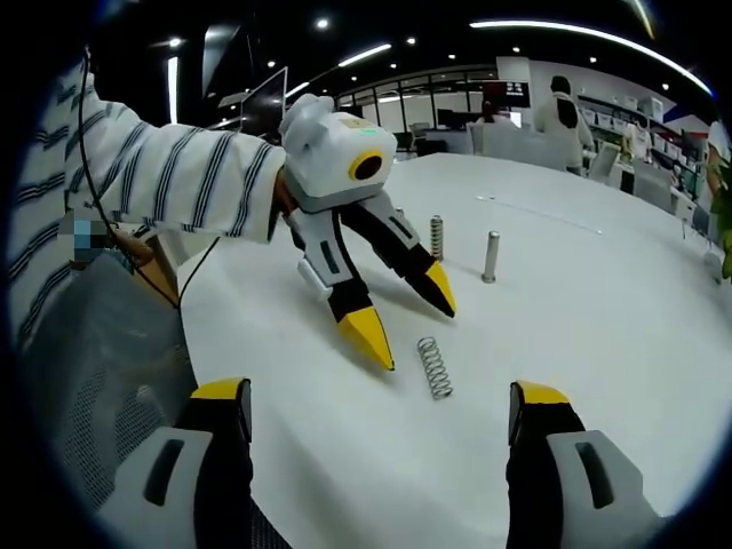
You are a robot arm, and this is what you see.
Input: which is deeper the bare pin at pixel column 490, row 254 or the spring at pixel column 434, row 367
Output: The bare pin
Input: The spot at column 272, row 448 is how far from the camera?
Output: 14 cm
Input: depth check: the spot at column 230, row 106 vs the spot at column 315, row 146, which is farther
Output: The spot at column 230, row 106
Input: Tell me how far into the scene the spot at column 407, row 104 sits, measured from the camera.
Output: 460 cm
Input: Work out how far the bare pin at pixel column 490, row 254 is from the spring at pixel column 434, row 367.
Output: 13 cm
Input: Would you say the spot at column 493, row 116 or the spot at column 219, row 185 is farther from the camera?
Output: The spot at column 493, row 116
